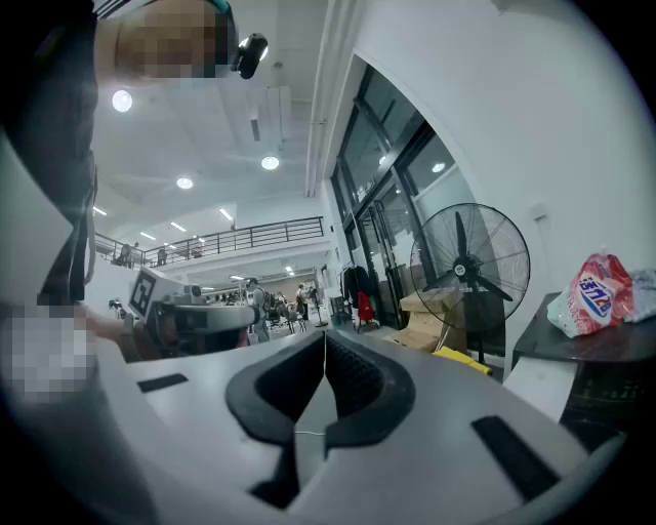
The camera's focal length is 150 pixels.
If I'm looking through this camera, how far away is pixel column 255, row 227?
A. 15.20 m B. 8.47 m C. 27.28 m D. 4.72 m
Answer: D. 4.72 m
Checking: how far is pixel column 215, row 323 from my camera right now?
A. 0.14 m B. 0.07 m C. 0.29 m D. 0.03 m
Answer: A. 0.14 m
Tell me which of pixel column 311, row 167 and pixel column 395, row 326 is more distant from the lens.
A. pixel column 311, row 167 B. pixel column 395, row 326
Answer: A. pixel column 311, row 167
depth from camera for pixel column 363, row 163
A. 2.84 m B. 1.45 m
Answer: A. 2.84 m
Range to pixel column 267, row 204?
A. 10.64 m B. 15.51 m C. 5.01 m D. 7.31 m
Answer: C. 5.01 m
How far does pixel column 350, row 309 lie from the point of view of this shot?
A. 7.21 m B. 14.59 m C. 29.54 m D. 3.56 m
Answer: D. 3.56 m
